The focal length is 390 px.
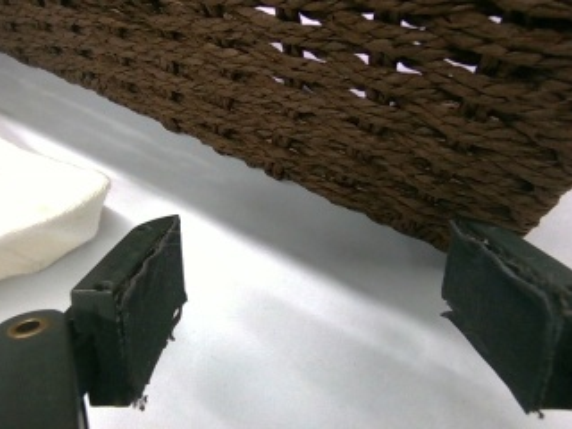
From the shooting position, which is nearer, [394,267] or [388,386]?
[388,386]

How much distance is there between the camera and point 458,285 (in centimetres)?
9.1

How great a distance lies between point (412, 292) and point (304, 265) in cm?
3.6

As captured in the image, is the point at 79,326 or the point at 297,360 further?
the point at 297,360

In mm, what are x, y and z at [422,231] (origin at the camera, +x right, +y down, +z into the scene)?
(46, 6, 132)

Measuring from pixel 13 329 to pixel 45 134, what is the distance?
136 millimetres

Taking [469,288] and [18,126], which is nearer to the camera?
[469,288]

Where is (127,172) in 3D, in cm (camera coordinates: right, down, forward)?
(-6.4, -1.7, 15.7)

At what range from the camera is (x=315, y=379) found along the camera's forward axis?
113 millimetres

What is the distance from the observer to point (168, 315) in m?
0.09

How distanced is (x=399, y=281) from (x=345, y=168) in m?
0.04

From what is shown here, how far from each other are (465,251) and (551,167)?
32 millimetres

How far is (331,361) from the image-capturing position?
11.6 centimetres

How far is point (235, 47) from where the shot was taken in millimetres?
125

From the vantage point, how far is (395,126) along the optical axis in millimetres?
111

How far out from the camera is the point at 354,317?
0.406ft

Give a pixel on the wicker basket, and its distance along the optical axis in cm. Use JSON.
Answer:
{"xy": [403, 134], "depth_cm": 11.4}

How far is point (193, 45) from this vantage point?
0.444 feet
